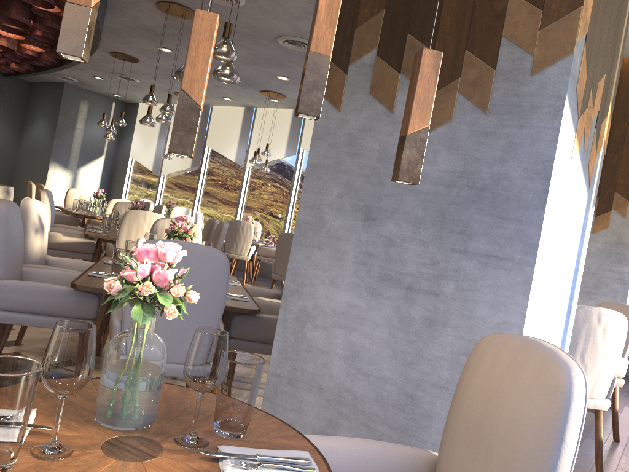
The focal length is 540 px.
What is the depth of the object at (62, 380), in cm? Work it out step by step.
Edge pixels: (74, 319), (54, 460)
Physical size ~ 27.0 cm
Size in the image = sqrt((74 - 54)**2 + (460 - 319)**2) = 142 px
Distance from the camera = focal length * physical size / size in the image = 540 * 27.0 / 142 = 102.7 cm
